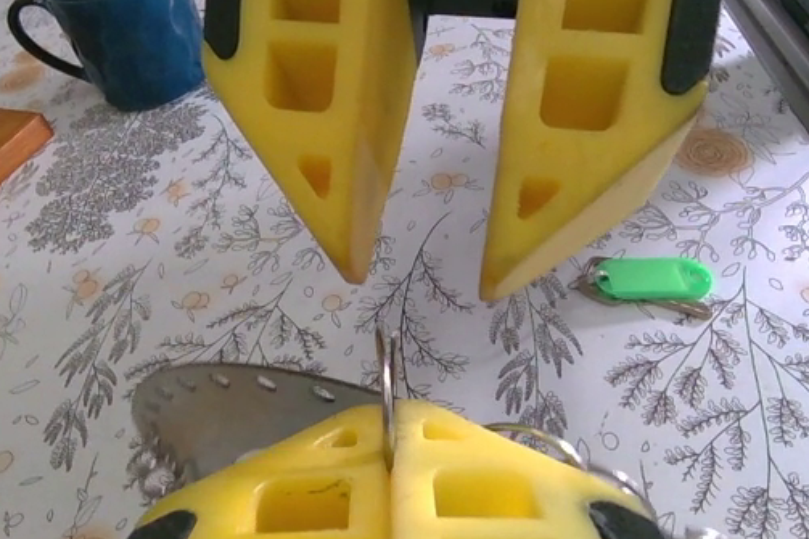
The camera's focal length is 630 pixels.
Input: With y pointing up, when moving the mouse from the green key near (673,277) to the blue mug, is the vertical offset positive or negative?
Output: Positive
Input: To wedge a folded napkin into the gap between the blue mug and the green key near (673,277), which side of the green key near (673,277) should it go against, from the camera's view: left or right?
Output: Left
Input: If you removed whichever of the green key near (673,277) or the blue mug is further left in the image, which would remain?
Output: The green key
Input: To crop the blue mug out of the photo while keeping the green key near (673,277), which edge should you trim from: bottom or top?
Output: Top
